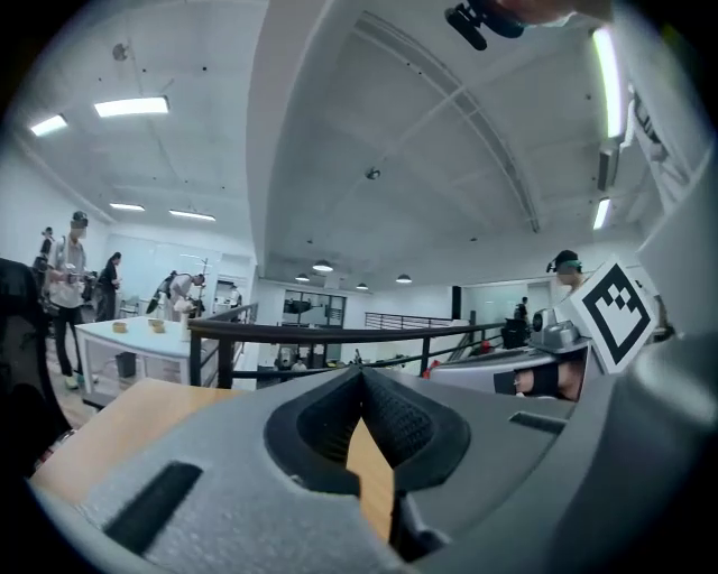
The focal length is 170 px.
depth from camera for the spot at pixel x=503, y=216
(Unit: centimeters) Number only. 331.1
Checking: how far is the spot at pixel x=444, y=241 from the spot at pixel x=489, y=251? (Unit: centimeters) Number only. 144.1
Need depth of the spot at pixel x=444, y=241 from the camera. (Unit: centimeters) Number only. 501.2
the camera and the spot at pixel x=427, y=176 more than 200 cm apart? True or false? True.
